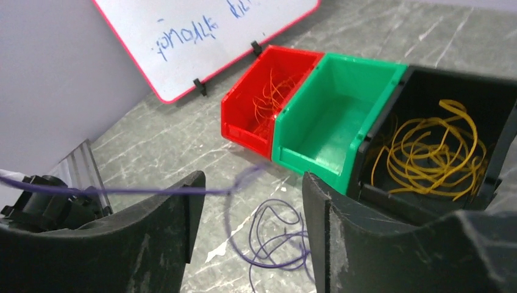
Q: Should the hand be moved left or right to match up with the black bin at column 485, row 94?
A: right
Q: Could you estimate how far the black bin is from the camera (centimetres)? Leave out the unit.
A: 29
